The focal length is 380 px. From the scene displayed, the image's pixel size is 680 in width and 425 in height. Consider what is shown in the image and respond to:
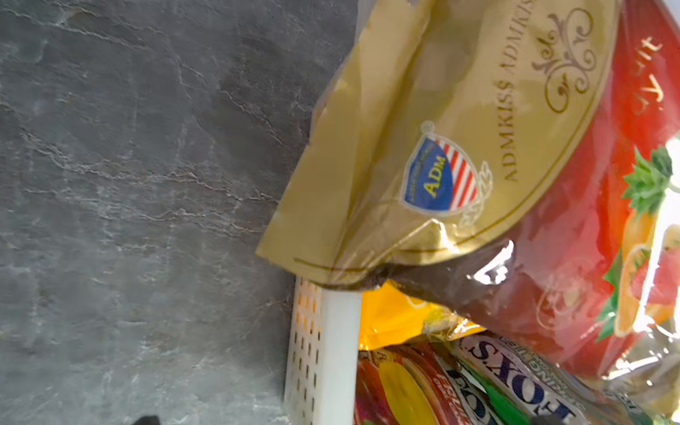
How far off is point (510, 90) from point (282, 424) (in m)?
0.219

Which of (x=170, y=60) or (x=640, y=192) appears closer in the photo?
(x=640, y=192)

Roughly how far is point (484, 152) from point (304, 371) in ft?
0.457

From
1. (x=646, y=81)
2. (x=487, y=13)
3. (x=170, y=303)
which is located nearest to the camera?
(x=487, y=13)

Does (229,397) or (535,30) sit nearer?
(535,30)

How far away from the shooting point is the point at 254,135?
0.778 ft

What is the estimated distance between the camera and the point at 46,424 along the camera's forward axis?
6.78 inches

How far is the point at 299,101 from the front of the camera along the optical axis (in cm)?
25.7

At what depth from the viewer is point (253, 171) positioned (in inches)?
9.28

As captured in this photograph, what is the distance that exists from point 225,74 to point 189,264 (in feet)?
0.345

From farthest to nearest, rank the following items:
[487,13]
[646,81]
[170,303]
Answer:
[170,303] > [646,81] > [487,13]

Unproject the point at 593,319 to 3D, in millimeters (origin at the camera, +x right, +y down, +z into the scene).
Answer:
(99, 39, 149)

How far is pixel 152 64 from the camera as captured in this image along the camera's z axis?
20.4cm

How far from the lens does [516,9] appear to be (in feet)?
0.417

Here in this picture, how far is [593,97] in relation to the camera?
0.446 feet

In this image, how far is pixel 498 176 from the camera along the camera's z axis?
125 mm

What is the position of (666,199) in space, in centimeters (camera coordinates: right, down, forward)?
(13.2, -0.5, 15.5)

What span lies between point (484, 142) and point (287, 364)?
0.567ft

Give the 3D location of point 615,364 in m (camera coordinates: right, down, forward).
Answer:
(0.118, 0.061, 0.163)

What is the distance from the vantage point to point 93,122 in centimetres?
18.8

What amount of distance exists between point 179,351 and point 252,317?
0.043 m

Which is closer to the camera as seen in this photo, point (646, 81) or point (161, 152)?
point (646, 81)

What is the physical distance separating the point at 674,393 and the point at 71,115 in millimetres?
315
